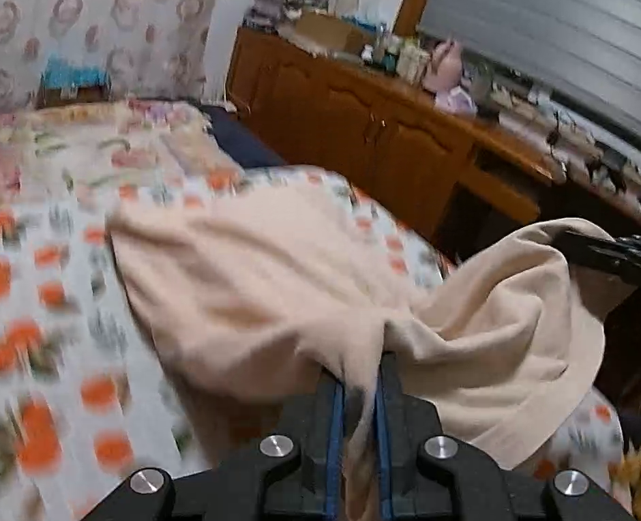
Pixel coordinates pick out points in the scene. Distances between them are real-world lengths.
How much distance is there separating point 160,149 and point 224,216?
33.75 inches

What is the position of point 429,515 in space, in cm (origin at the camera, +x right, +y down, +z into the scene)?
(1.8, 4.3, 6.0)

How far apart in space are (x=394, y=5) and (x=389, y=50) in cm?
27.7

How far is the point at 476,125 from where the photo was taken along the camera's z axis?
52.80 inches

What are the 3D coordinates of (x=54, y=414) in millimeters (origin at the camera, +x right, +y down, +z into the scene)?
(-148, 83, 188)

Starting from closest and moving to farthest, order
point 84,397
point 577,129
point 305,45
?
1. point 84,397
2. point 577,129
3. point 305,45

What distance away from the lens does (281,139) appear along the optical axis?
1.917 metres

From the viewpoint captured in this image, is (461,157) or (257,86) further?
(257,86)

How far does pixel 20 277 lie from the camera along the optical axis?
25.5 centimetres

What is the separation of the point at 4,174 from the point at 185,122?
623 millimetres

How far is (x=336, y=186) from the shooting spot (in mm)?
508

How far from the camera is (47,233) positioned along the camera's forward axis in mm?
298

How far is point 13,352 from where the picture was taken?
0.208m

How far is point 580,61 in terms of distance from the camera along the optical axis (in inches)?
49.79

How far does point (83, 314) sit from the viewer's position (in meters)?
0.251

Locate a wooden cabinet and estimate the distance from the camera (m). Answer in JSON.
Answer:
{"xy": [405, 133], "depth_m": 1.428}

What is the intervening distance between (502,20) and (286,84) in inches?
39.40

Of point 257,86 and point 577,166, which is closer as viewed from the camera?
point 577,166

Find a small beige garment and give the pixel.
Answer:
(269, 276)
